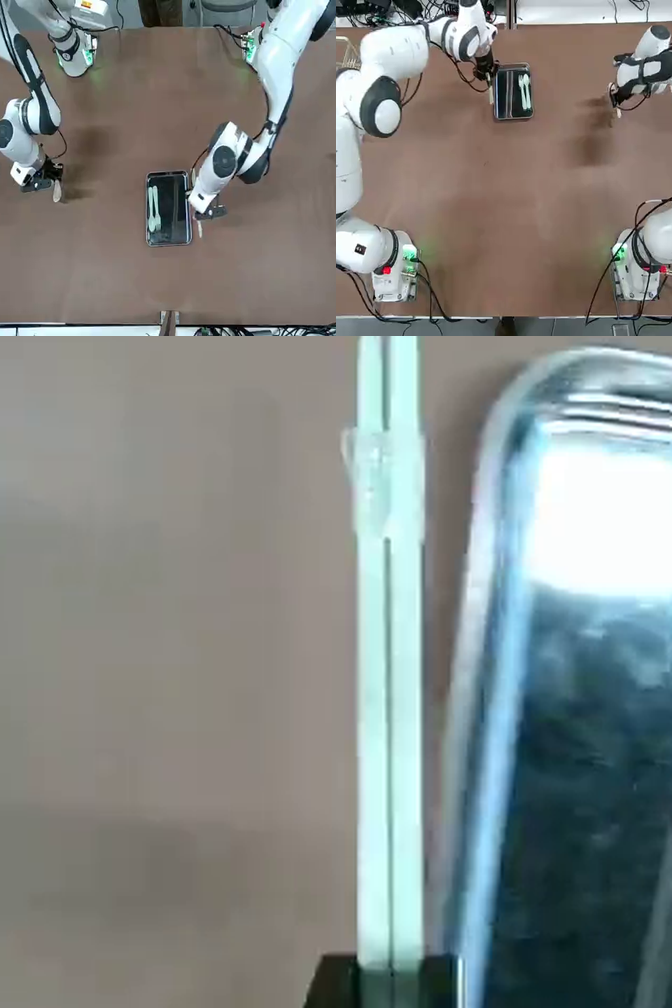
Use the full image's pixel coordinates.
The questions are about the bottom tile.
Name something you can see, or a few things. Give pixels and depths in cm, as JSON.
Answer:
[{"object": "chopsticks", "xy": [387, 652], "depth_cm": 15.1}]

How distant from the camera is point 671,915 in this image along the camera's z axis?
231mm

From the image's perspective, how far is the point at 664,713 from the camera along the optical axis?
0.736 feet

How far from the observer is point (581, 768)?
22.7 cm

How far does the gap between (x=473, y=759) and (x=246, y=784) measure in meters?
0.07

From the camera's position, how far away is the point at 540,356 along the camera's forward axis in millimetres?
218

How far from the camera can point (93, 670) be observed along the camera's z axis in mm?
230

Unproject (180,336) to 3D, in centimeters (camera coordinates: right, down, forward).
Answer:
(-3.8, -8.4, 22.0)

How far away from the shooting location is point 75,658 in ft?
0.75

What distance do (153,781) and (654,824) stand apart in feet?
0.47

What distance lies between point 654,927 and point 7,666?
0.647 ft

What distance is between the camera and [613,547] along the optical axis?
0.22 metres

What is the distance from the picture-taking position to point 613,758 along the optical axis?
226mm

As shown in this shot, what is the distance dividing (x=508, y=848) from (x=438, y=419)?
0.12 metres

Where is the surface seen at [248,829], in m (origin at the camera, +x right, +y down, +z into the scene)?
(-0.024, 0.045, 0.235)
